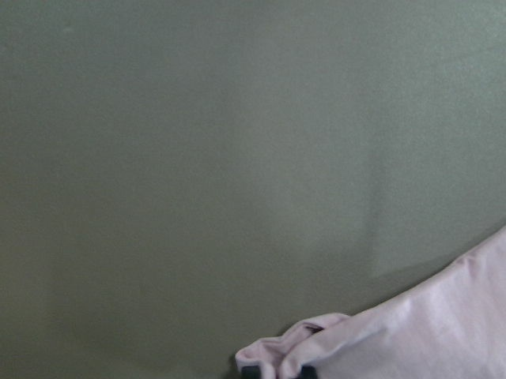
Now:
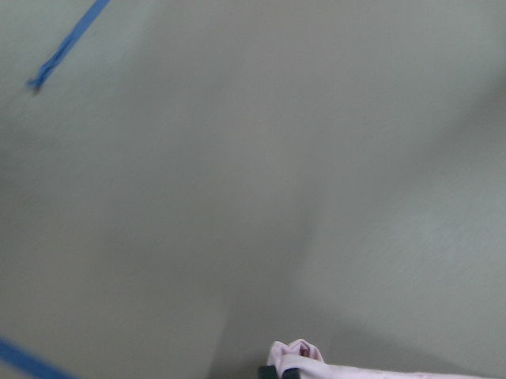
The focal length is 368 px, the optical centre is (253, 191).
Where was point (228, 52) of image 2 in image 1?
out of view
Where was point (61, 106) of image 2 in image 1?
out of view
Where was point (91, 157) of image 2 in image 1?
out of view
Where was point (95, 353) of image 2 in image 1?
out of view
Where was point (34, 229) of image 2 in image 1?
out of view
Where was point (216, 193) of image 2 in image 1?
out of view
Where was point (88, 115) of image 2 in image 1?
out of view
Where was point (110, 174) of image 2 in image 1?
out of view
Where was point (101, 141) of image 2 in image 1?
out of view
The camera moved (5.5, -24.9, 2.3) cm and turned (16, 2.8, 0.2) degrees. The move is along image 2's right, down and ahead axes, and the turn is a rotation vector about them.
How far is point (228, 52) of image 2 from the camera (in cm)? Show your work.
In image 1: out of view, so can't triangulate
Depth ≈ 29.0 cm
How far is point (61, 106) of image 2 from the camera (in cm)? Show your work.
In image 1: out of view, so can't triangulate
Depth ≈ 26.5 cm
